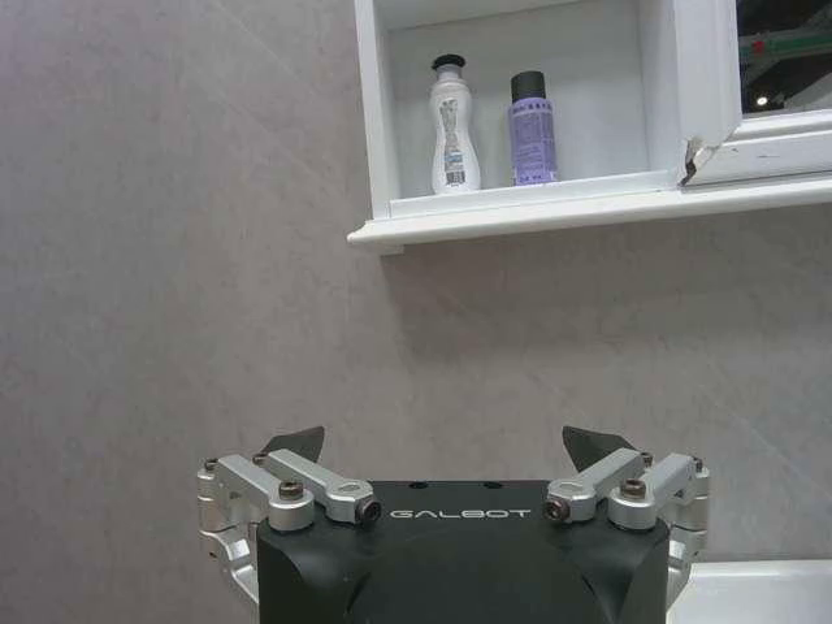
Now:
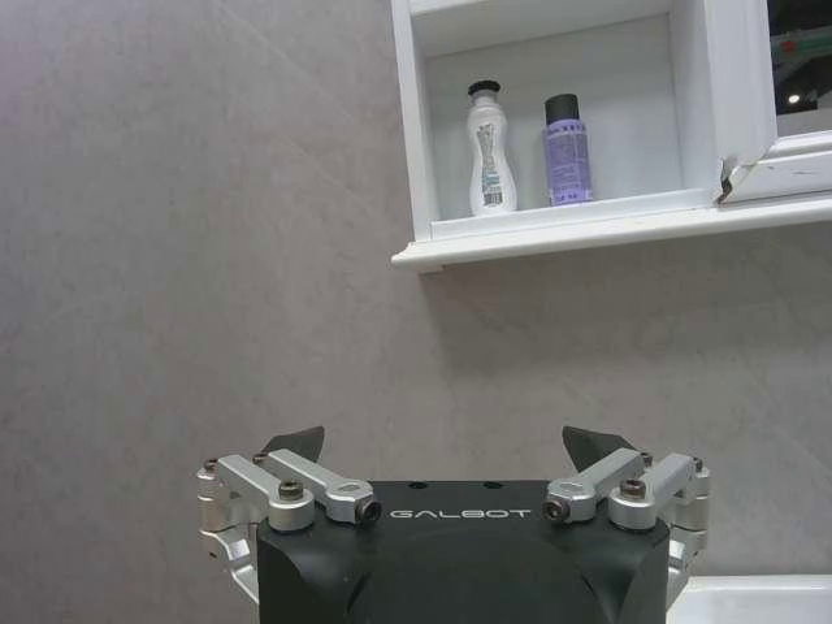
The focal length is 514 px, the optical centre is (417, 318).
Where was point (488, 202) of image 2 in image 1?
[450, 181]
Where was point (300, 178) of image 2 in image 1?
[257, 154]
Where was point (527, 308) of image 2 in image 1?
[490, 293]
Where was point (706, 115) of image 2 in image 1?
[672, 94]
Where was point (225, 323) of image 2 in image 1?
[177, 305]
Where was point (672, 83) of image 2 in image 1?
[640, 64]
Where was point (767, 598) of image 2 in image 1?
[722, 584]
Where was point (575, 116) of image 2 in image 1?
[541, 94]
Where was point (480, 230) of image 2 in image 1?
[441, 209]
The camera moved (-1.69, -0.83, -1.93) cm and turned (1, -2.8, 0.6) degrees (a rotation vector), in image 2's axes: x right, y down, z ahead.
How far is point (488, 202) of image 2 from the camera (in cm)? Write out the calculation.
Same point in image 1: (450, 181)
Lens distortion: small
With the camera's turn undone = (450, 181) rotated by (-1, 2.8, -0.6) degrees = (474, 190)
Parallax in x = 474 - 488 = -14 px
Pixels from centre = 474 - 417 = 57 px
Depth = (focal length × move right - pixels from centre × move ahead) / parallax = (514 × (-1.69) - 57 × (-1.93)) / (-14) = (-868.66 - (-110.01)) / (-14) = -758.65 / (-14) = 54.2 cm
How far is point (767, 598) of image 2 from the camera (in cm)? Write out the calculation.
Same point in image 1: (722, 584)
Lens distortion: small
With the camera's turn undone = (722, 584) rotated by (-1, 2.8, -0.6) degrees = (763, 601)
Parallax in x = 763 - 767 = -4 px, too small to triangulate
Estimated depth ≈ 53.0 cm
